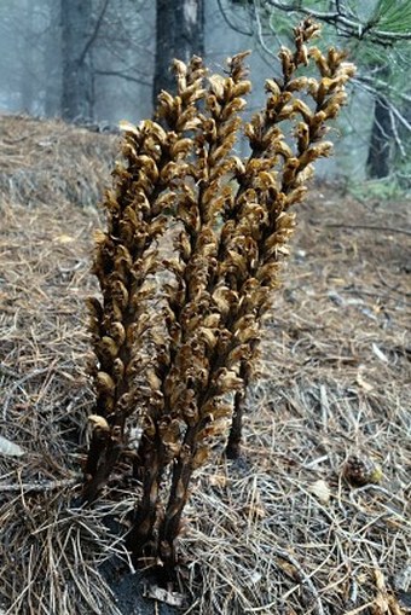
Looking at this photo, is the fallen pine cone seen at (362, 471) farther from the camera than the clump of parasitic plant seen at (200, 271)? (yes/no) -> Yes
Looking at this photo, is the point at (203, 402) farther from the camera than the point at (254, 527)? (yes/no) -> No
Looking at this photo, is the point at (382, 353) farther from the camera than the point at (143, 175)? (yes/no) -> Yes
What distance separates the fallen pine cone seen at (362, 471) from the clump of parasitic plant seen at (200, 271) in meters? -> 0.368 metres
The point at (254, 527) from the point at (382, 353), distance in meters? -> 0.451 metres
